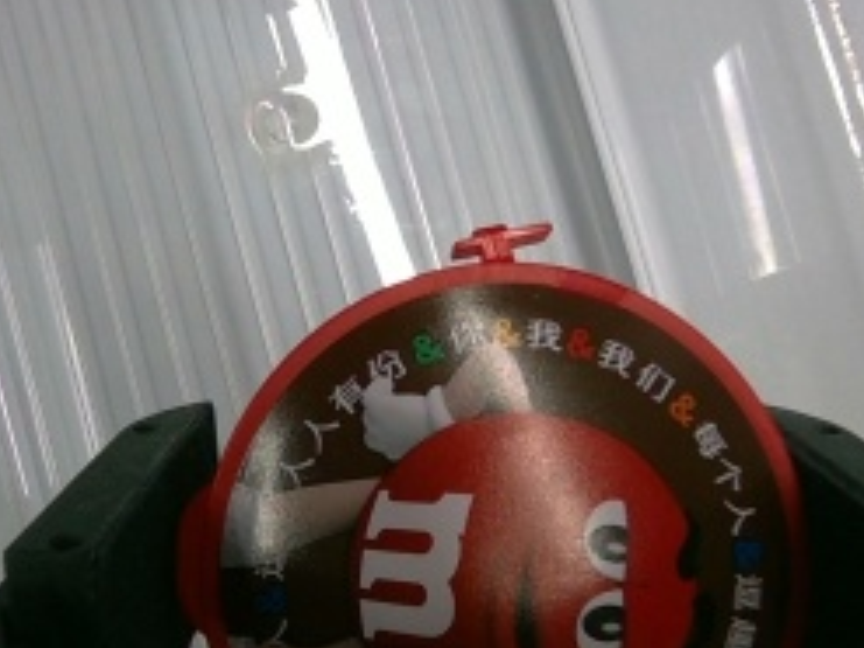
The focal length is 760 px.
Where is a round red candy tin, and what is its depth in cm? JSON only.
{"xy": [498, 569], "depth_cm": 6.7}
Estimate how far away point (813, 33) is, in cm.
19.8
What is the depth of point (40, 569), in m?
0.062
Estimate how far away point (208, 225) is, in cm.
17.2
